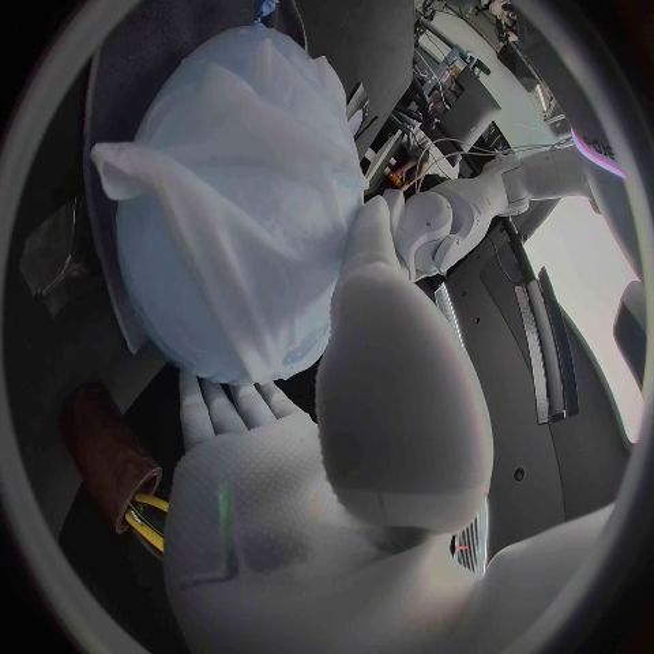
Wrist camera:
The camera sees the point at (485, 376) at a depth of 1.2 metres.
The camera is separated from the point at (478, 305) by 1.7 metres.
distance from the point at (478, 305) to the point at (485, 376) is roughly 0.8 metres
